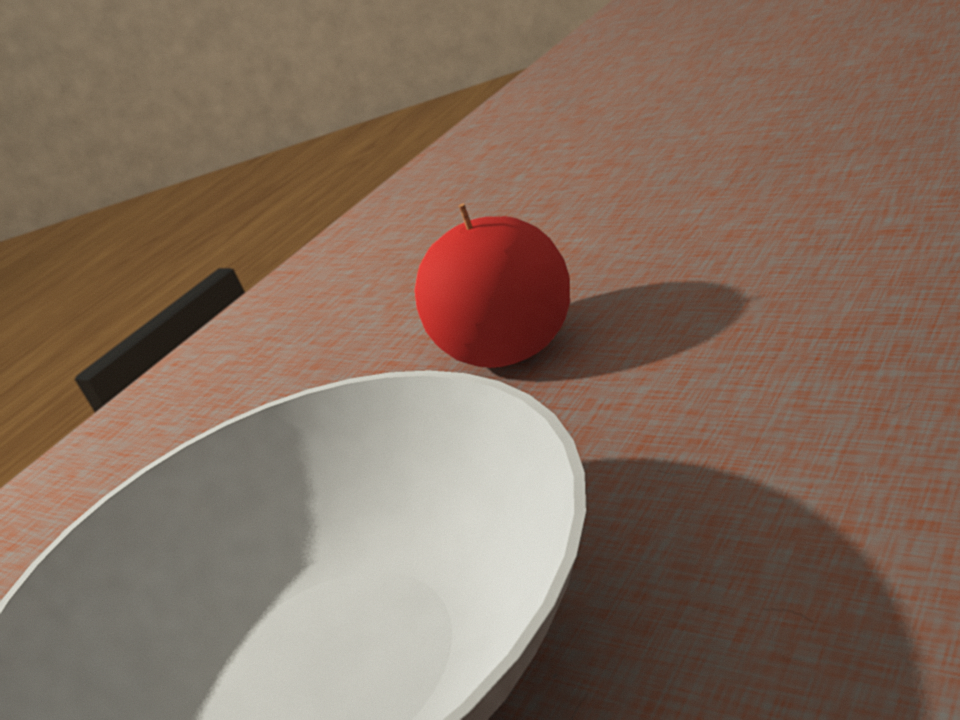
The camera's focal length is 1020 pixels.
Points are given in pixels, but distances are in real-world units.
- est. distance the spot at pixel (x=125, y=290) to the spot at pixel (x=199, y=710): 250.1 cm
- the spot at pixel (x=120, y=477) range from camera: 44.5 cm
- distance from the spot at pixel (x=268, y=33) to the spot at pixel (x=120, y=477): 297.4 cm
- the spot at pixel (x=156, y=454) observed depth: 45.3 cm
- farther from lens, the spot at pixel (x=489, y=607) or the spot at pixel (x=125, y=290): the spot at pixel (x=125, y=290)
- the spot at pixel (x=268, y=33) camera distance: 317.7 cm
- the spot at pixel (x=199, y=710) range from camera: 29.8 cm
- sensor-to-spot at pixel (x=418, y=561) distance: 32.3 cm
